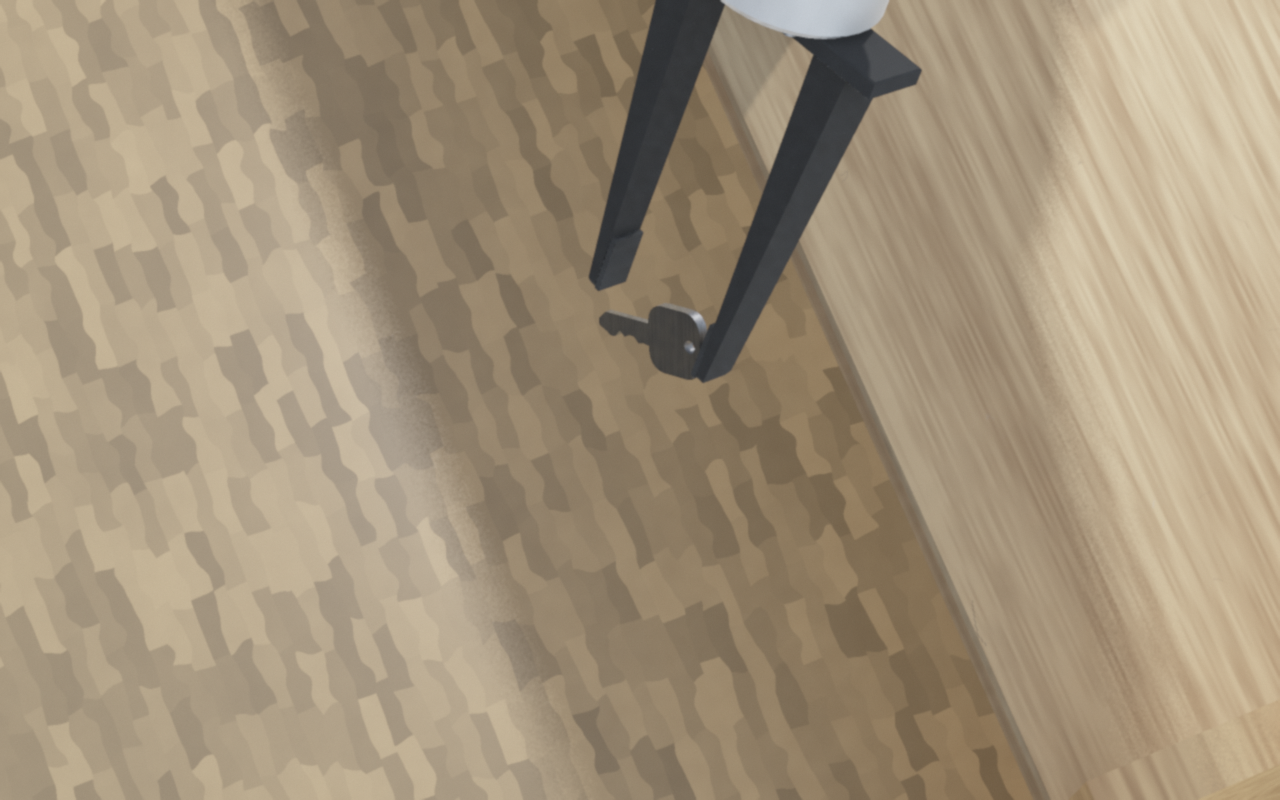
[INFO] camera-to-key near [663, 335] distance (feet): 3.3
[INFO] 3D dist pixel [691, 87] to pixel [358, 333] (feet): 3.6
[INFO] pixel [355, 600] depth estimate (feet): 6.6
